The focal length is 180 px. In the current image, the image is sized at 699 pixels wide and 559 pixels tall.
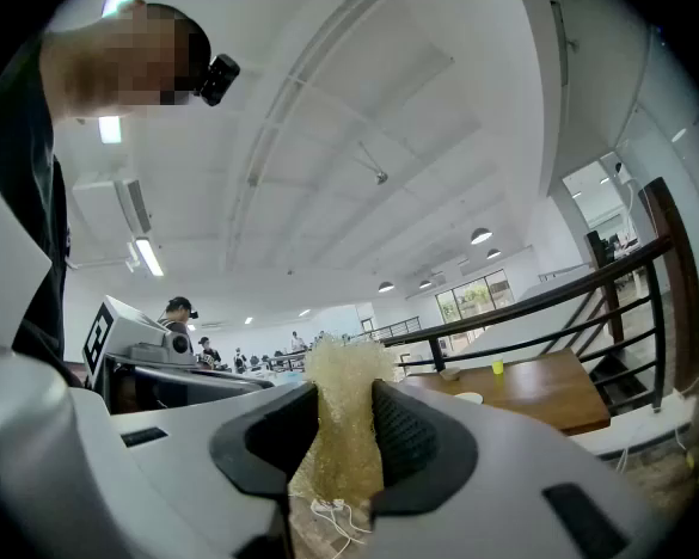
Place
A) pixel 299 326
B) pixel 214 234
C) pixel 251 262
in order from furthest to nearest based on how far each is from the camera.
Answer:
pixel 299 326 > pixel 251 262 > pixel 214 234

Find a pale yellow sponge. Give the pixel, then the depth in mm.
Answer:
(341, 357), 98 mm

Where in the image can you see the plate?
(468, 398)

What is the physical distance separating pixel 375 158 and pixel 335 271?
3.548 metres

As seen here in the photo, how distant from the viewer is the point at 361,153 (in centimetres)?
257.9

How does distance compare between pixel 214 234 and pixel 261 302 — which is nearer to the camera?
pixel 214 234

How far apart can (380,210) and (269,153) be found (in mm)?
2592

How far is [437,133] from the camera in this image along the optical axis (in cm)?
245.1

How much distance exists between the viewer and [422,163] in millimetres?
2995

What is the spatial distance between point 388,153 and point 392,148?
100 mm

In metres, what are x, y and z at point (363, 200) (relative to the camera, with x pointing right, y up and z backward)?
(0.295, 1.616, -3.532)

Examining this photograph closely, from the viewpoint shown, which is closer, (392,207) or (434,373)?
(434,373)

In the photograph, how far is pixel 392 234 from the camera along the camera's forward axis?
4788mm

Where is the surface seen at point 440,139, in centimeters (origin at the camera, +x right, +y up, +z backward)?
(158.3, 246.6, -256.4)

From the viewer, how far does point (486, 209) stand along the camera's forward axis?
4391mm

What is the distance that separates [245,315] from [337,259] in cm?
303.7

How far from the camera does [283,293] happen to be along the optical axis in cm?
483.4

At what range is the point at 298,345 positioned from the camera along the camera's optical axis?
191.90 inches

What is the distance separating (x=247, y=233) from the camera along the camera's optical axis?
3243 millimetres
